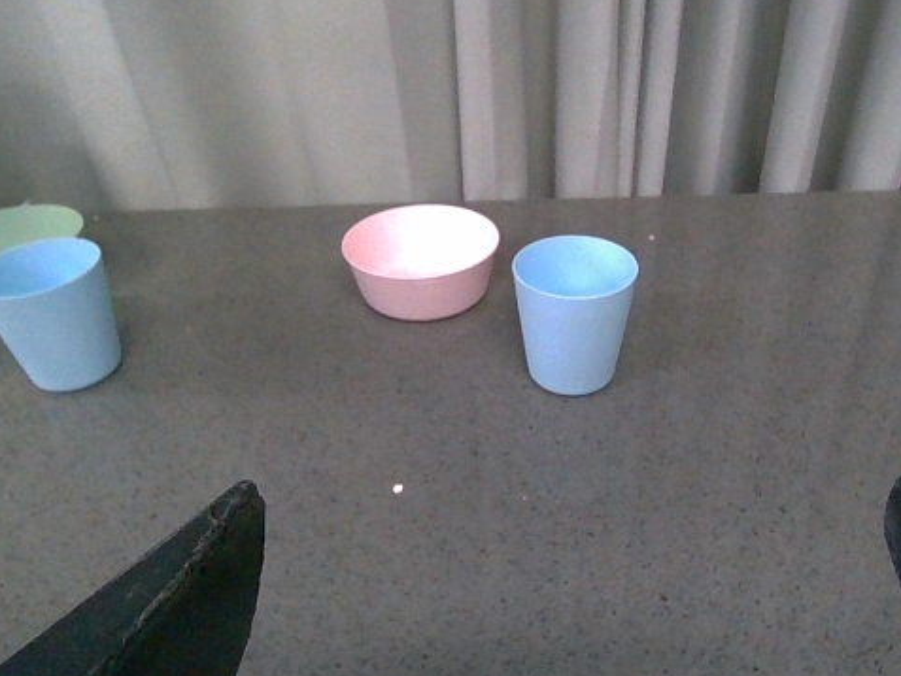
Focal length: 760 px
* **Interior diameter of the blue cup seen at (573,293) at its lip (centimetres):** 7
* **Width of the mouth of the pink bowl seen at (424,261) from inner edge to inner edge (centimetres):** 12
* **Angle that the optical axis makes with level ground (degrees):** 34
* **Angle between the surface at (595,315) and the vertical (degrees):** 10
